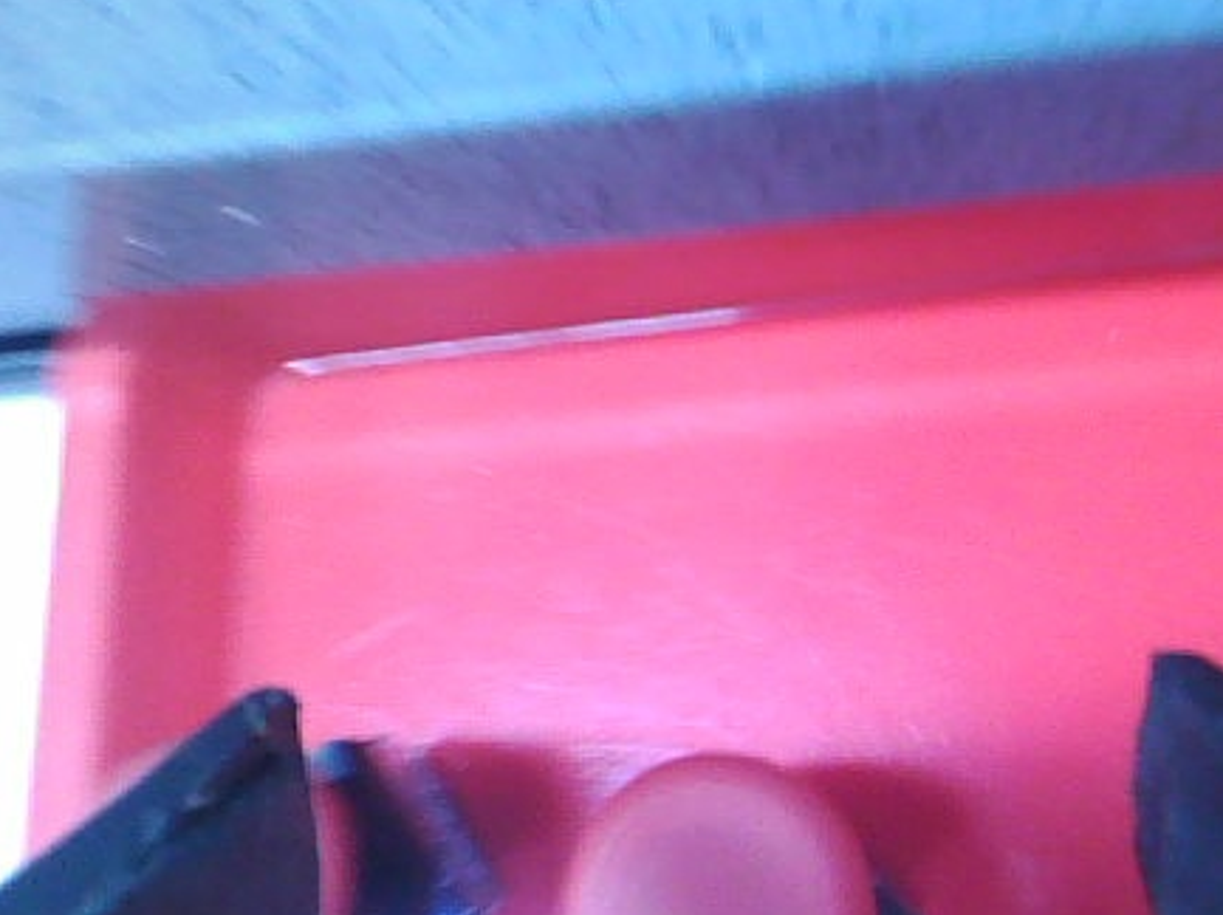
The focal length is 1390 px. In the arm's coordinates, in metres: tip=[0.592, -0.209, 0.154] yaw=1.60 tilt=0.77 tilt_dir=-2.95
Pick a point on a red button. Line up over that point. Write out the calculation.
Red button: pixel (721, 896)
Spot straight below the gripper: (812, 842)
Offset right in the image ≈ -0.011 m
Offset up in the image ≈ -0.006 m
Image right, in the arm's axes = (cos(yaw), sin(yaw)) = (cos(1.60), sin(1.60)) = (-0.029, 1.000)
Image up, in the arm's axes = (-sin(yaw), cos(yaw)) = (-1.000, -0.029)
Move = offset right · image right + offset up · image up = -0.011 · (-0.029, 1.000) + (-0.006) · (-1.000, -0.029) = (0.006, -0.011) m
Goal = tip + move = (0.592, -0.209) + (0.006, -0.011) = (0.598, -0.220) m
Length of the move = √(0.006² + (-0.011)²) = 0.013 m
Lined up to begin with (within 0.02 m)? 0.013 < 0.02, so yes
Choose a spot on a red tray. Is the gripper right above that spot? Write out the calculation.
Red tray: pixel (851, 501)
Spot straight below the gripper: (812, 842)
Offset right in the image ≈ 0.002 m
Offset up in the image ≈ 0.066 m
Image right, in the arm's axes = (cos(yaw), sin(yaw)) = (cos(1.60), sin(1.60)) = (-0.029, 1.000)
Image up, in the arm's axes = (-sin(yaw), cos(yaw)) = (-1.000, -0.029)
Move = offset right · image right + offset up · image up = 0.002 · (-0.029, 1.000) + 0.066 · (-1.000, -0.029) = (-0.066, 0.000) m
Goal = tip + move = (0.592, -0.209) + (-0.066, 0.000) = (0.526, -0.209) m
Length of the move = √((-0.066)² + 0.000²) = 0.066 m
Lined up (within 0.02 m)? 0.066 ≥ 0.02, so no
